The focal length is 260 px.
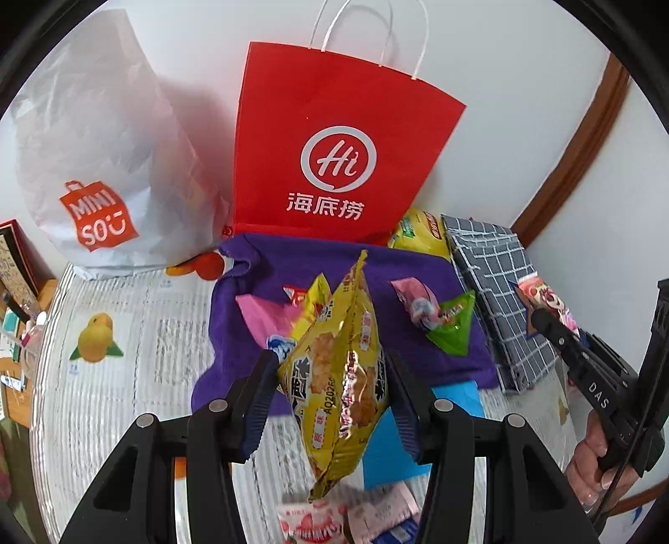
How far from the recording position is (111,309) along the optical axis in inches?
9.16

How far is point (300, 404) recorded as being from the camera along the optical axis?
7.8 cm

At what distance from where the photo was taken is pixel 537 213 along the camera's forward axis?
0.487 m

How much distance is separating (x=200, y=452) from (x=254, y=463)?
19.2 centimetres

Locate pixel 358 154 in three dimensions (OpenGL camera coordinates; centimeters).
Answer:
(3.1, 14.9, -25.1)

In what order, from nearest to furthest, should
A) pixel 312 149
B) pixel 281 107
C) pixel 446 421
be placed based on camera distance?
pixel 446 421, pixel 281 107, pixel 312 149

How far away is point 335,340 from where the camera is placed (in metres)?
0.076

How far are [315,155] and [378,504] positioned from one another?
1.175ft

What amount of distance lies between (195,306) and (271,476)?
205 mm

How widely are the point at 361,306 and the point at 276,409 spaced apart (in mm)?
183

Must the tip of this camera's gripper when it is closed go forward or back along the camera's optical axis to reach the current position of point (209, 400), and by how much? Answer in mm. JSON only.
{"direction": "forward", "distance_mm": 64}

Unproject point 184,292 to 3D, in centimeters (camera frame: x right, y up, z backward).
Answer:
(-17.9, -0.1, -28.0)

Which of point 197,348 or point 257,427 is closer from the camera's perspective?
point 257,427

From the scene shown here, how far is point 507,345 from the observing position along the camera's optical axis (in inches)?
12.26

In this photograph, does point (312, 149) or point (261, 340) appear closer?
point (261, 340)

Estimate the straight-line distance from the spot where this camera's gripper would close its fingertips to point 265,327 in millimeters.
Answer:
95

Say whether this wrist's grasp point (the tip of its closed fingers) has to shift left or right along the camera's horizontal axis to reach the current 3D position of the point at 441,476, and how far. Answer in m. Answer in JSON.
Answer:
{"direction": "right", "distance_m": 0.027}

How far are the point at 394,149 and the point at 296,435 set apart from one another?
1.038 ft

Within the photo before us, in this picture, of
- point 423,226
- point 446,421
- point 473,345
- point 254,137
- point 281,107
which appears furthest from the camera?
point 423,226

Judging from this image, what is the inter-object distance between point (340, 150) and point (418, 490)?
0.381m

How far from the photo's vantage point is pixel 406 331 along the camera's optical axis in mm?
326

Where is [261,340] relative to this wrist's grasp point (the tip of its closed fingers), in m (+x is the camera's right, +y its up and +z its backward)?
(-0.059, -0.008, -0.085)

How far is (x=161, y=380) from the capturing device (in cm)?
21.3

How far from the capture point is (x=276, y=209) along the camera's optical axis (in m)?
0.299

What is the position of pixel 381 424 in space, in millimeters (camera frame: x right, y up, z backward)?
(43, -113, -194)

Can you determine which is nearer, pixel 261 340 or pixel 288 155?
pixel 261 340

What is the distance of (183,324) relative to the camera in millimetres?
257
